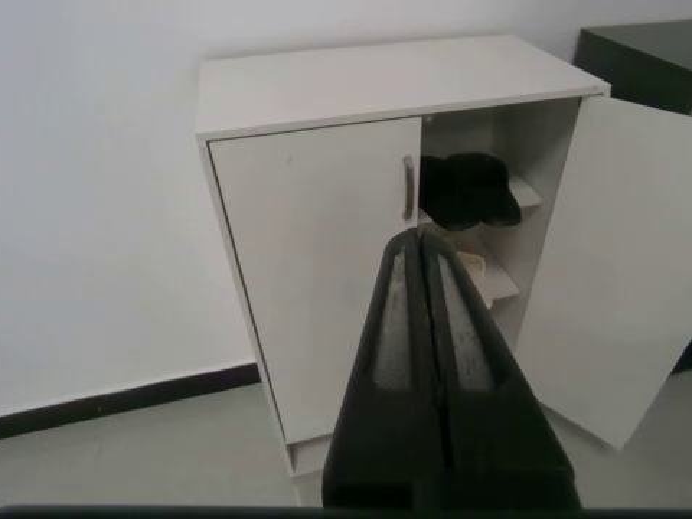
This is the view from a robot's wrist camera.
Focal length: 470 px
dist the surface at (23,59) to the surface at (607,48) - 814mm.
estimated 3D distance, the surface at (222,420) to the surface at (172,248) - 411mm.
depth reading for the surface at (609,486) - 887mm.
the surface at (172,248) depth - 841mm.
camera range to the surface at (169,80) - 678mm.
